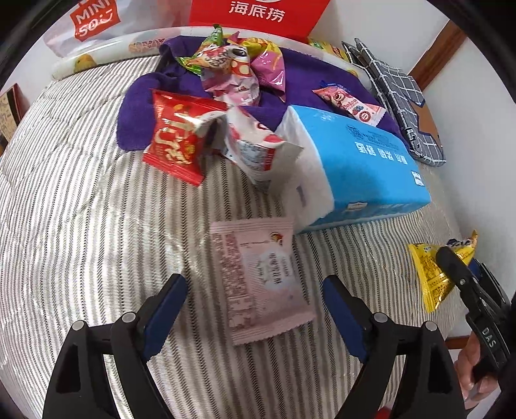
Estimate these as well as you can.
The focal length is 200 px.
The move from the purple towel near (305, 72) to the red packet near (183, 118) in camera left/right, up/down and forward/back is 12.9 cm to the left, 19.6 cm down and 15.4 cm back.
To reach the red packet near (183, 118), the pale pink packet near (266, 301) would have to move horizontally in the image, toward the left.
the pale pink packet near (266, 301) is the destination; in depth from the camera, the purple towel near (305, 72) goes closer
